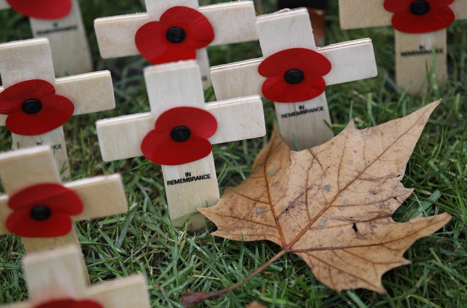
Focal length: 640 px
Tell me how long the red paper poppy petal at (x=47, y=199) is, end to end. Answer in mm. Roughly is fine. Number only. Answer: 26
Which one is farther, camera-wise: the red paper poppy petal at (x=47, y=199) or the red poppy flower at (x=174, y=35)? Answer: red poppy flower
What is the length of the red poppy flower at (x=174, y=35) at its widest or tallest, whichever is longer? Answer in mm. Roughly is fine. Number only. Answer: 37
